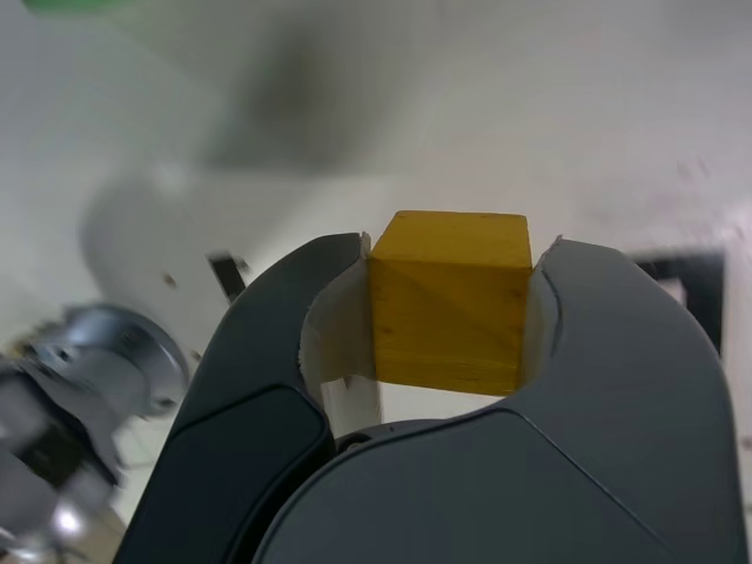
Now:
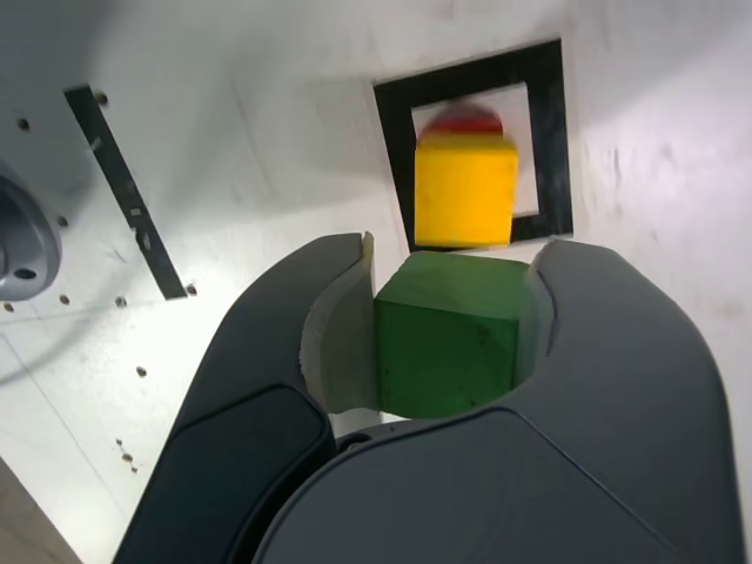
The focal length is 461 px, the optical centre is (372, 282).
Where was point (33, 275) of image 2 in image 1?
[170, 402]
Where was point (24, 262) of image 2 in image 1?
[164, 393]
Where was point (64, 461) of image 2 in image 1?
hidden
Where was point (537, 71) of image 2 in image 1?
[694, 280]
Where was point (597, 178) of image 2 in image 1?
[751, 374]
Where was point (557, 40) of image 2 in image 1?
[719, 255]
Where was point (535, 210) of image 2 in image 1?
hidden
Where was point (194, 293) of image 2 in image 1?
hidden
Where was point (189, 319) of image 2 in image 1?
hidden
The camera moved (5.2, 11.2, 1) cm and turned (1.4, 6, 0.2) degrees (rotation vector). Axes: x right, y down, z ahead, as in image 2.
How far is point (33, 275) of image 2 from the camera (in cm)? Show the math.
Same point in image 1: (170, 402)
Lens distortion: small
With the camera's turn undone = (170, 402) rotated by (-1.4, -6, -0.2) degrees = (108, 422)
Disparity in y = 422 − 275 = 147 px
Pixels from centre = 422 − 282 = 140 px
Depth = (focal length × move down − pixels from centre × move ahead) / disparity = (461 × 11.2 − 140 × 1) / 147 = (5163.2 − 140) / 147 = 5023.2 / 147 = 34.2 cm
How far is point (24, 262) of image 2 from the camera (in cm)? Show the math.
Same point in image 1: (164, 393)
Lens distortion: small
With the camera's turn undone = (164, 393) rotated by (-1.4, -6, -0.2) degrees = (102, 412)
Disparity in y = 412 − 262 = 150 px
Pixels from centre = 412 − 282 = 130 px
Depth = (focal length × move down − pixels from centre × move ahead) / disparity = (461 × 11.2 − 130 × 1) / 150 = (5163.2 − 130) / 150 = 5033.2 / 150 = 33.6 cm
